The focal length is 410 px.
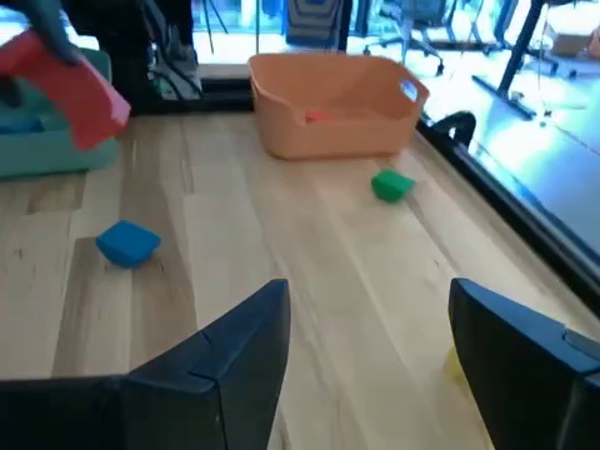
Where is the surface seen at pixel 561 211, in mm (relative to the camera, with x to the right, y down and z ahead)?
(1281, -64, 1878)

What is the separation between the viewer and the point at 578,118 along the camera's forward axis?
108.84 inches

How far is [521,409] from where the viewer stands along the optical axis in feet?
0.228

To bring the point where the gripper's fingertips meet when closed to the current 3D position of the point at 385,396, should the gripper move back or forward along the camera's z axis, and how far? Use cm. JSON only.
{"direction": "forward", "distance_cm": 15.5}

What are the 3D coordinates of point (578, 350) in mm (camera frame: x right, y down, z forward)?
(46, 21, 63)

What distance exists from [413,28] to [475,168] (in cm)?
324.0

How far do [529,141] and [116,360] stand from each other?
107.18 inches

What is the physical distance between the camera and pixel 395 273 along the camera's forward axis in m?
0.348

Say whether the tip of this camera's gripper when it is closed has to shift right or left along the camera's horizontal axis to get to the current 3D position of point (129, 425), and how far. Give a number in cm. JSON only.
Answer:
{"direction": "left", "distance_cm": 3.7}

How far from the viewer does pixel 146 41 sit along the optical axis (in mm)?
491

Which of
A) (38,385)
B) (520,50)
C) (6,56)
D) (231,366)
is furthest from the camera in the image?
(520,50)

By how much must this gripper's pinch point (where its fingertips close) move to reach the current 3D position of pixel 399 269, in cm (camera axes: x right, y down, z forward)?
(6.7, 2.0, 24.3)

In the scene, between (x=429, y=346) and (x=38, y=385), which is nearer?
(x=38, y=385)

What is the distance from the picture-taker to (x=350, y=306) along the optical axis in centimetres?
31.7

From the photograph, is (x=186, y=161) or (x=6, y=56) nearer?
(x=6, y=56)

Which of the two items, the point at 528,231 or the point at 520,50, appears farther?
the point at 520,50

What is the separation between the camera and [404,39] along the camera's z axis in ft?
10.364

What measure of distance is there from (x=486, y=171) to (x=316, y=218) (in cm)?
21.4

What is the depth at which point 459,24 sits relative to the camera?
330.7 cm

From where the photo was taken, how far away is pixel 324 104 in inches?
22.21

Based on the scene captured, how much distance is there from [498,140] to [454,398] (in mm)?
2484

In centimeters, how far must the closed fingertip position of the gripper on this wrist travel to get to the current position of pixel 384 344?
20.2

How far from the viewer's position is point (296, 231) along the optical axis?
37.9 cm

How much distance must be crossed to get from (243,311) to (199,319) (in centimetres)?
22.8

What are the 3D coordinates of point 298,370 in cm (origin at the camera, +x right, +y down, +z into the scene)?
(-0.1, 9.7, 27.3)

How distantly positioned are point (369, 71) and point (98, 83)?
0.399 meters

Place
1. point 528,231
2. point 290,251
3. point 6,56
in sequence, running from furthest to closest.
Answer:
point 528,231 → point 290,251 → point 6,56
